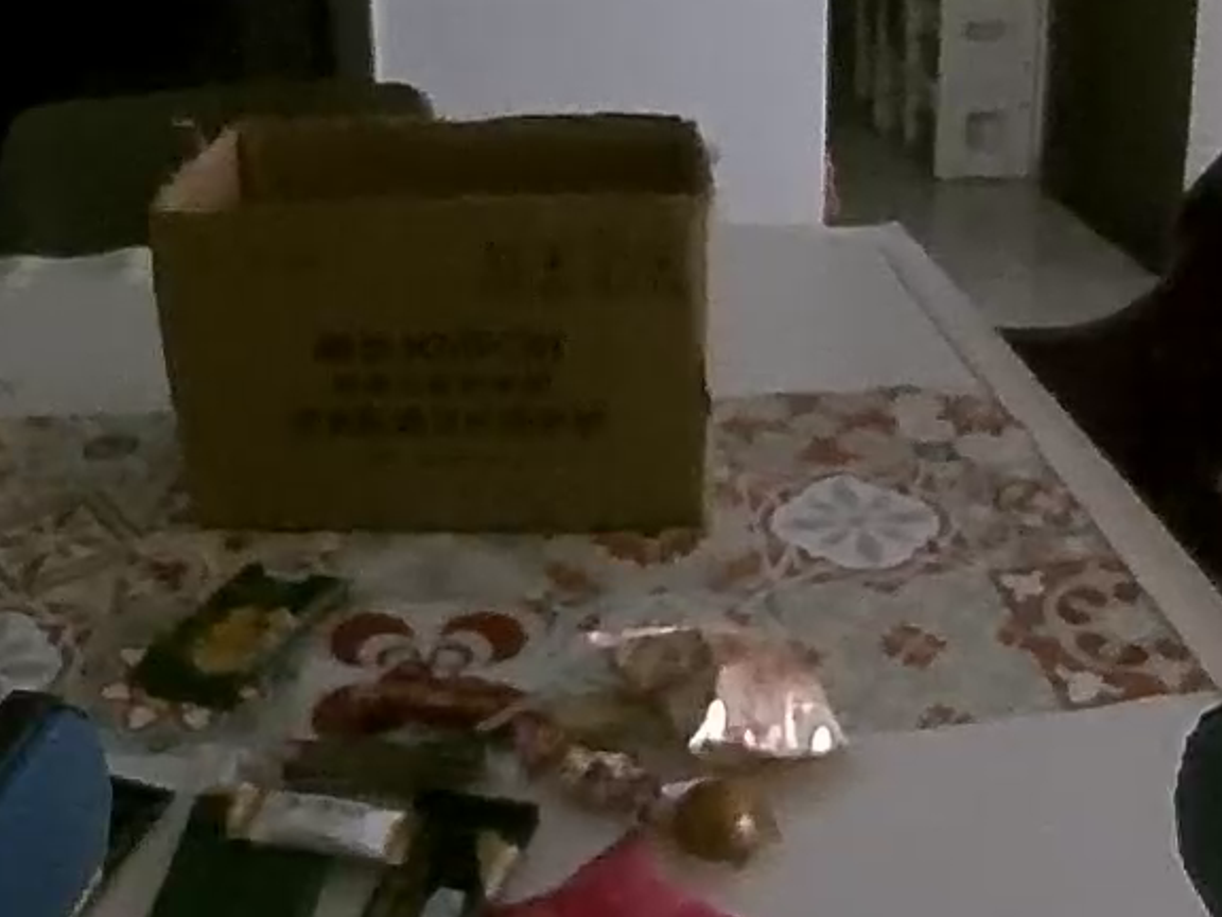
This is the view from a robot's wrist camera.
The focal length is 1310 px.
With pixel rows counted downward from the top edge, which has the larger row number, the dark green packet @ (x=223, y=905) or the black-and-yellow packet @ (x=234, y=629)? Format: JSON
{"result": "the dark green packet"}
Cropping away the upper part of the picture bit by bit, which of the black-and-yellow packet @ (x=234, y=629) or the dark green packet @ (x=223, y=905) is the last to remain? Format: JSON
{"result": "the dark green packet"}
